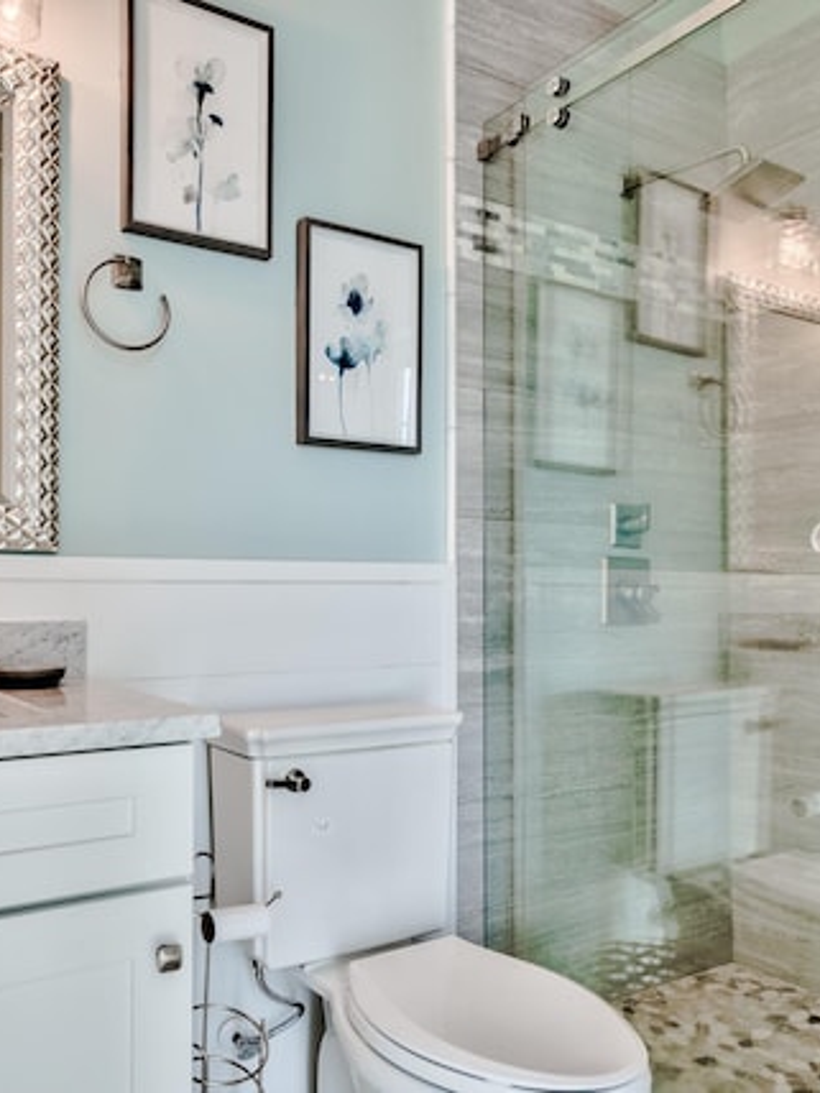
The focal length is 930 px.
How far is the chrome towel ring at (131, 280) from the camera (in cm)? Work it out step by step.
Edge pixels: (126, 254), (126, 352)
Physical size ≈ 17.1 cm
Apparent size = 352 − 254 = 98 px
Distance = focal length × physical size / apparent size = 930 × 17.1 / 98 = 162.3 cm
